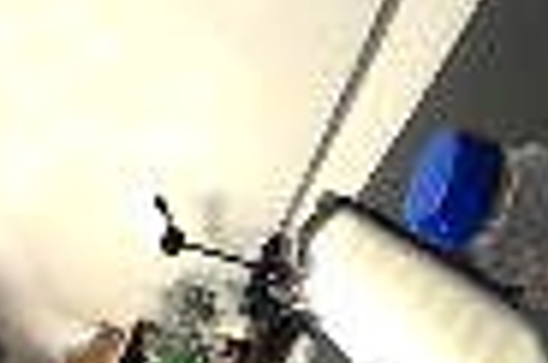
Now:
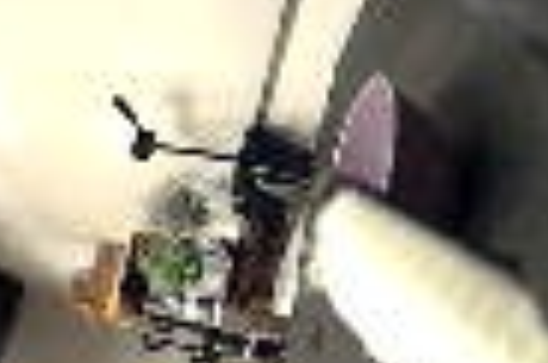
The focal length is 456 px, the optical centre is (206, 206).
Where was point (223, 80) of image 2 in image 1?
[253, 193]
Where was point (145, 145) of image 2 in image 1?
[175, 241]
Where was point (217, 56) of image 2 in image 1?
[250, 165]
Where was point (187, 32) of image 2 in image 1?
[229, 148]
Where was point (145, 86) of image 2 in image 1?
[181, 188]
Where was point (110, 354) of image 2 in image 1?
out of view
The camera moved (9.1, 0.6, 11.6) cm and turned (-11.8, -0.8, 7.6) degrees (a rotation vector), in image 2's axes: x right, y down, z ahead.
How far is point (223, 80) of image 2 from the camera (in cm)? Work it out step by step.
Same point in image 1: (253, 193)
Lens distortion: small
With the camera's turn undone = (253, 193) rotated by (11.8, 0.8, -7.6) degrees = (252, 90)
Disparity in x = 252 - 223 = 29 px
Pixels from centre = 252 - 206 = 46 px
Depth = (focal length × move right - pixels from centre × move ahead) / disparity = (456 × 9.1 - 46 × 11.6) / 29 = (4149.6 - 533.6) / 29 = 3616 / 29 = 124.7 cm
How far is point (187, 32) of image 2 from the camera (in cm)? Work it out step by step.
Same point in image 1: (229, 148)
Lens distortion: too large to triangulate
Depth by eye ≈ 109.5 cm
